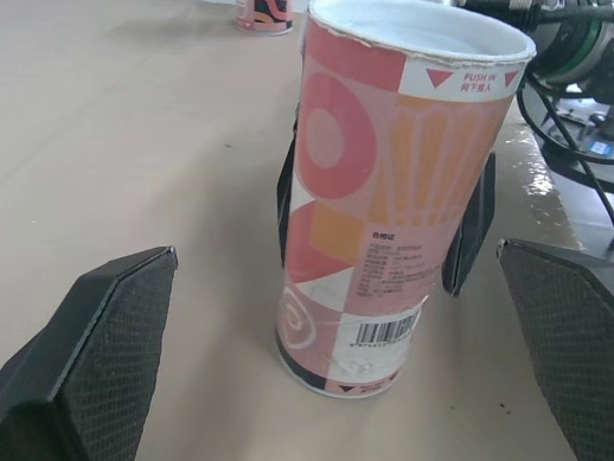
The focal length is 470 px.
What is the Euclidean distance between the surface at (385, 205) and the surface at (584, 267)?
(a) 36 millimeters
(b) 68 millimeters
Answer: b
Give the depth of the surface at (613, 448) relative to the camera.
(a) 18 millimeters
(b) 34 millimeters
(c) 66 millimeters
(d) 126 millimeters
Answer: c
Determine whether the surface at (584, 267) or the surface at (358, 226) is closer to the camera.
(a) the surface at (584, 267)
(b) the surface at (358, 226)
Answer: a
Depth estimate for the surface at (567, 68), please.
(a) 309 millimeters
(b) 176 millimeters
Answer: a
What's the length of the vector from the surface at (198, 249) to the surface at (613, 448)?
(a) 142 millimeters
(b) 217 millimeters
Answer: b
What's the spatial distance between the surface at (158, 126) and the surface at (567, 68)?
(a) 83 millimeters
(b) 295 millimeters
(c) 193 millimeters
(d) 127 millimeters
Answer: b
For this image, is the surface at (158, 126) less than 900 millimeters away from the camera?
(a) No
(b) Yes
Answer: b
